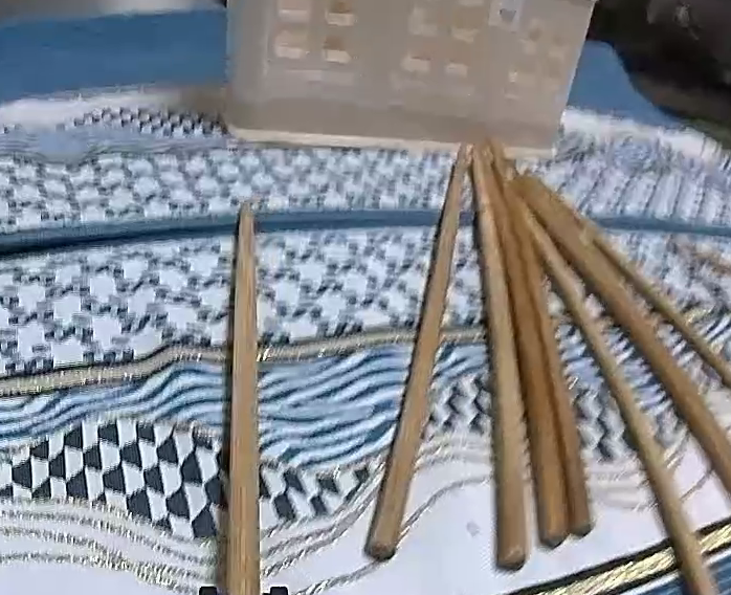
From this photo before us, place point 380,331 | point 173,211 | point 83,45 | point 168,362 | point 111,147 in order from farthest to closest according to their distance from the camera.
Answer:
point 83,45, point 111,147, point 173,211, point 380,331, point 168,362

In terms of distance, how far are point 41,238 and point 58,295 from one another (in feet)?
0.110

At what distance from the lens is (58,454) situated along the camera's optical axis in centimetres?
15.1

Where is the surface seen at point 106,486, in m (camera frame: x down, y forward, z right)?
(0.046, 0.147, -0.064)

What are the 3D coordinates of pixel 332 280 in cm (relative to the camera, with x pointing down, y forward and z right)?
(-0.6, 23.3, -1.2)

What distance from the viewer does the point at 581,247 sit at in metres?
0.283

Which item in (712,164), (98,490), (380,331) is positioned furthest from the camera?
(712,164)

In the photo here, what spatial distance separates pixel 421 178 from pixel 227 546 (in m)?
0.216

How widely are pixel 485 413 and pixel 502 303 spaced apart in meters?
0.050

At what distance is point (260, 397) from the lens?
181mm

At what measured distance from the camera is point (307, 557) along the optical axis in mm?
143

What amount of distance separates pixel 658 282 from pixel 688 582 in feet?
0.537

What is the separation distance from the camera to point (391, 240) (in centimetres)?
26.6

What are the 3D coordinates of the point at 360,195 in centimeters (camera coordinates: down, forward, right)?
(-4.5, 28.2, -0.1)

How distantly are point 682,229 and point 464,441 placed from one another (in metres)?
0.246

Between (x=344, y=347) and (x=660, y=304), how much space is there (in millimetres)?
154

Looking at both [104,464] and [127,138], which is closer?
[104,464]

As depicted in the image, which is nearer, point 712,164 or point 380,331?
point 380,331

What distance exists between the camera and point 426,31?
11.86 inches

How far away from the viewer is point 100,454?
0.154m

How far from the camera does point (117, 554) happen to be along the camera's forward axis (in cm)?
13.3

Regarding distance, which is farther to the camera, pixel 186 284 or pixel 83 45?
pixel 83 45

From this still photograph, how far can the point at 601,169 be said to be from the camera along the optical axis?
0.377 metres
